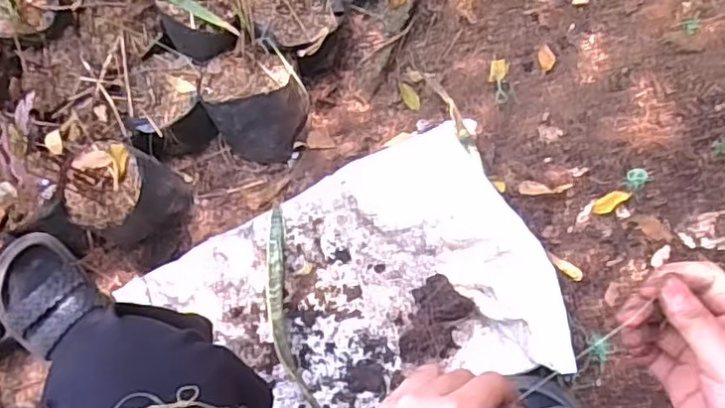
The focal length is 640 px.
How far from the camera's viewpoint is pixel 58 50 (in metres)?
0.827

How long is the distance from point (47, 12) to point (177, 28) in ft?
0.589

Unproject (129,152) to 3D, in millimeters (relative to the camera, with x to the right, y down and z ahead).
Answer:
(-273, -60, 747)

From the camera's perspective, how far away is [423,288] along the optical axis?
0.786 metres

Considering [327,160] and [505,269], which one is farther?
[327,160]

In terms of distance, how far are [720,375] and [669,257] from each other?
432mm

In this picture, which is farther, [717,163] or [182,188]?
[182,188]

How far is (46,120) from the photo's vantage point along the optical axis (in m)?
0.805

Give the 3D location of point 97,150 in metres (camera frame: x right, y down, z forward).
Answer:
(-0.310, -0.063, 0.745)

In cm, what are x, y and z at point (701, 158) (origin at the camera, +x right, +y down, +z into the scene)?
(37.3, -5.0, 70.4)

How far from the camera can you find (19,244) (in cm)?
72.6

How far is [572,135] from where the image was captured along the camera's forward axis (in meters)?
0.779

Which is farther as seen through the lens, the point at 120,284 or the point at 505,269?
the point at 120,284

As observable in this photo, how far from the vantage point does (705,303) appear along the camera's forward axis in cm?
34.2

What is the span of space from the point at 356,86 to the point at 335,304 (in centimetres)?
28.4

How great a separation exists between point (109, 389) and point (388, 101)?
1.939ft

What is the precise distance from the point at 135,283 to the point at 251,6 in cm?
37.2

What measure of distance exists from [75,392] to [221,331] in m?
0.447

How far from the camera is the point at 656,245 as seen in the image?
71.8 cm

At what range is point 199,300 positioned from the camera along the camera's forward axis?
78.5 centimetres

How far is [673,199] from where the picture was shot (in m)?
0.715
